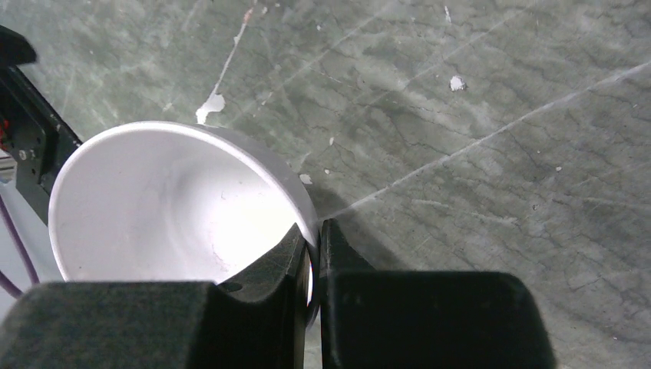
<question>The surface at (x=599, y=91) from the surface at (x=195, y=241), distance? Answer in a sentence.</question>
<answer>I get 7.6 in.</answer>
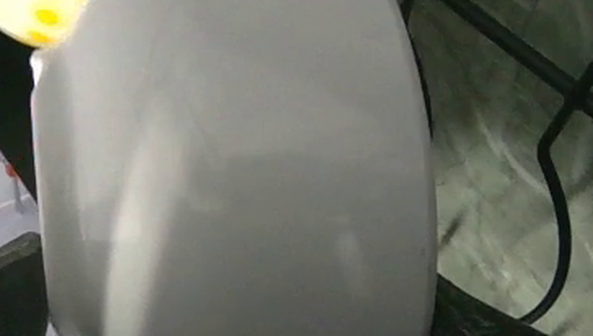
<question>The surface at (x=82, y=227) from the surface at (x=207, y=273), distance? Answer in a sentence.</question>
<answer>I get 0.8 in.</answer>
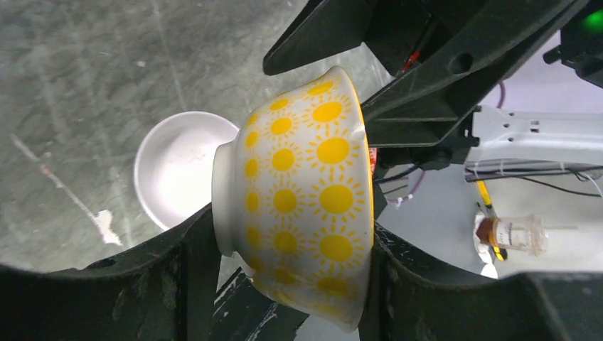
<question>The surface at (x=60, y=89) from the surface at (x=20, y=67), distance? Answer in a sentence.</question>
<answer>I get 1.1 in.</answer>
